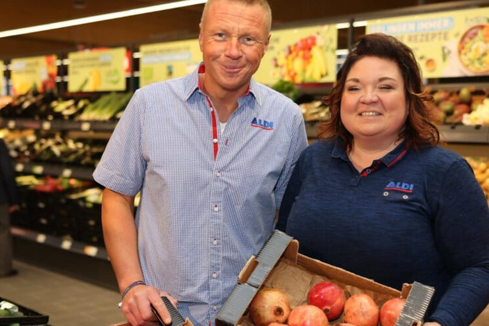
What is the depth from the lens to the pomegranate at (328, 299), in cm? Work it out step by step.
Edge pixels: (310, 288), (341, 314)
Real span parallel to the image plane ≈ 10.3 cm
Span in the image = √((341 − 310)² + (314 − 288)²) = 40 px
Focal length ≈ 630 px
Distance from the camera = focal length × real span / span in the image = 630 × 10.3 / 40 = 162.2 cm
